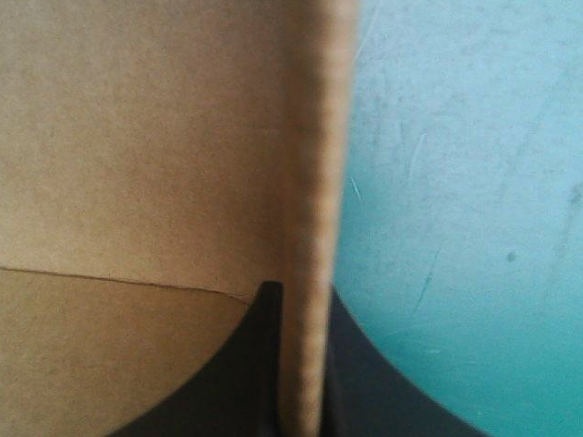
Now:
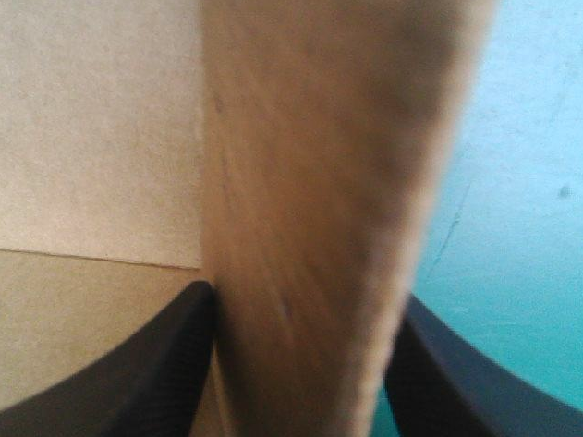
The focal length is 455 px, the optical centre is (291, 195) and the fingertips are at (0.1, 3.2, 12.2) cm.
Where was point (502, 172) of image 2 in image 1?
[463, 240]
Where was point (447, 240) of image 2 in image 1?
[423, 293]
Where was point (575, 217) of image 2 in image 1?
[519, 276]
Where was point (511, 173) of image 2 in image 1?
[470, 241]
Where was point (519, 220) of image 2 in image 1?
[478, 278]
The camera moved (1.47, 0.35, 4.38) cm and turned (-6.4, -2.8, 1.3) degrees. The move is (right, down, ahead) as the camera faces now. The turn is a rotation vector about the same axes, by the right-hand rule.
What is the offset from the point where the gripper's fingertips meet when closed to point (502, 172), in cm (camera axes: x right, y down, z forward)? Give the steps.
Same point in image 1: (463, 240)
Lens distortion: small
With the camera's turn undone = (463, 240) rotated by (6.4, 2.8, -1.3) degrees = (489, 185)
Shift in x = 489 − 502 = -13 px
Pixels from centre = 489 − 291 = 198 px
Depth = (focal length × move right − pixels from centre × move ahead) ÷ shift = (455 × 1.47 − 198 × 4.38) ÷ (-13) = (668.85 − 867.24) ÷ (-13) = -198.39 ÷ (-13) = 15.3 cm
Right of the camera = (x − centre x) × depth ÷ focal length = (502 − 291) × 15.3 ÷ 455 = 7.1 cm
Down from the camera = (y − centre y) × depth ÷ focal length = (172 − 195) × 15.3 ÷ 455 = -0.8 cm
From the fingertips = (right, down, depth) − fingertips = (7.1, -0.8, 15.3) − (0.1, 3.2, 12.2) = (7.0, -4.0, 3.1) cm
Would closing now pinch that exact spot? no
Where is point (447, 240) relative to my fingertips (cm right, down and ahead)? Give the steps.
Same point in image 1: (423, 293)
Lens distortion: small
With the camera's turn undone = (423, 293) rotated by (6.4, 2.8, -1.3) degrees = (447, 239)
Shift in y = 239 − 240 = -1 px, too small to triangulate
Depth by eye ≈ 16.8 cm
Right of the camera = (x − centre x) × depth ÷ focal length = (447 − 291) × 16.8 ÷ 455 = 5.8 cm
Down from the camera = (y − centre y) × depth ÷ focal length = (240 − 195) × 16.8 ÷ 455 = 1.7 cm
From the fingertips = (right, down, depth) − fingertips = (5.8, 1.7, 16.8) − (0.1, 3.2, 12.2) = (5.7, -1.5, 4.6) cm
Would closing now pinch that exact spot? no
